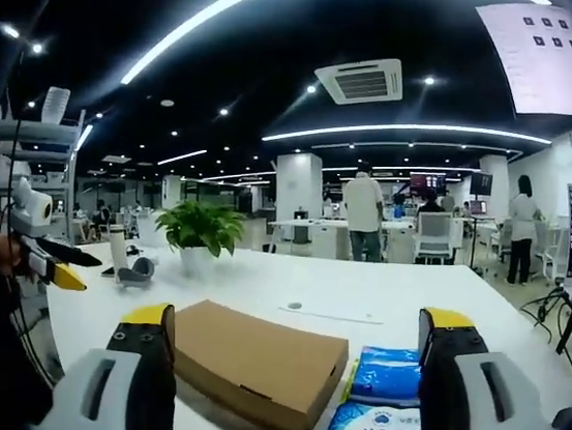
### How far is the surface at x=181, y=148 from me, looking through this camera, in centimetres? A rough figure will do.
The camera is 502 cm from the surface at x=181, y=148.

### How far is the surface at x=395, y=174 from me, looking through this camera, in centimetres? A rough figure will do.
The camera is 566 cm from the surface at x=395, y=174.

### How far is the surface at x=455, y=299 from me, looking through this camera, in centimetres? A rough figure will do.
The camera is 50 cm from the surface at x=455, y=299.

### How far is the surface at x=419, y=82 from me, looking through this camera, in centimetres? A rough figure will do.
The camera is 215 cm from the surface at x=419, y=82.

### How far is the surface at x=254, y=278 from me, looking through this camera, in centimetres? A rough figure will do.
The camera is 84 cm from the surface at x=254, y=278.

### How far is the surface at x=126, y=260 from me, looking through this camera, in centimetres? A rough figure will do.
The camera is 65 cm from the surface at x=126, y=260.

